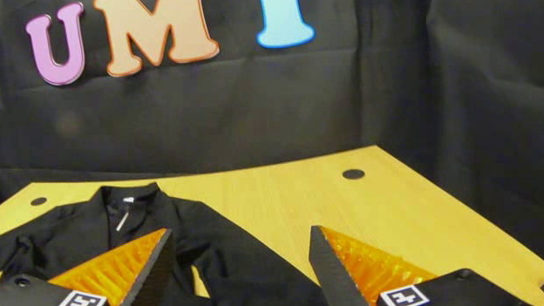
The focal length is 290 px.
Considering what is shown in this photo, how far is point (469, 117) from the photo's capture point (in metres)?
0.718

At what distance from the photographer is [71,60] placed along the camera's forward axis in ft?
2.309

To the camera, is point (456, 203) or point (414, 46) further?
point (414, 46)

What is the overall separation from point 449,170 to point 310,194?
0.575 metres

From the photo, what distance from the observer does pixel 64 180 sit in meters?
0.833

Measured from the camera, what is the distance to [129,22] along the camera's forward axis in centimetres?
68.2

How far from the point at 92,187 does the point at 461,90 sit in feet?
3.626

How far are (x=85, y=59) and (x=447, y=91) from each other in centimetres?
114.0

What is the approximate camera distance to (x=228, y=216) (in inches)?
20.91

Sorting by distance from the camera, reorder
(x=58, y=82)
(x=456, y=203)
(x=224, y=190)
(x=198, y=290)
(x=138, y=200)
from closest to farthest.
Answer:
1. (x=198, y=290)
2. (x=456, y=203)
3. (x=138, y=200)
4. (x=224, y=190)
5. (x=58, y=82)

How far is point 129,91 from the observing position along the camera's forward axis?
2.481 feet

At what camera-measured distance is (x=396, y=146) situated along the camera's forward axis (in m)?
0.851

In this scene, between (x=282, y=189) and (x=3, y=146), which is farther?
(x=3, y=146)

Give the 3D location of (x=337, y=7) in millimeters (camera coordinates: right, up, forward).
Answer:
(200, 454, 696)

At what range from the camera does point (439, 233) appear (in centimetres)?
40.9

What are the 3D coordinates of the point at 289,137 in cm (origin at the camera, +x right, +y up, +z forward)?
(5.0, 5.1, 81.8)

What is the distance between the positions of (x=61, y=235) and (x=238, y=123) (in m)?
0.569
